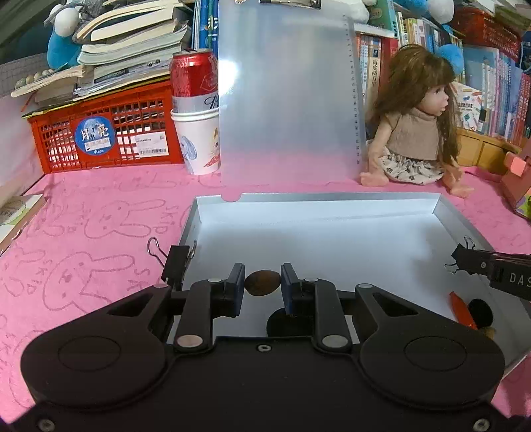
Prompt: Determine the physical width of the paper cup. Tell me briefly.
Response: Width-wise, the paper cup comes in at 2.3 inches.

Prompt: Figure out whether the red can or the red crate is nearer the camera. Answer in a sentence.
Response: When the red crate and the red can are compared by distance to the camera, the closer is the red can.

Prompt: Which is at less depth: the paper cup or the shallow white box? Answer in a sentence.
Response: In the comparison between the paper cup and the shallow white box, the closer to the camera is the shallow white box.

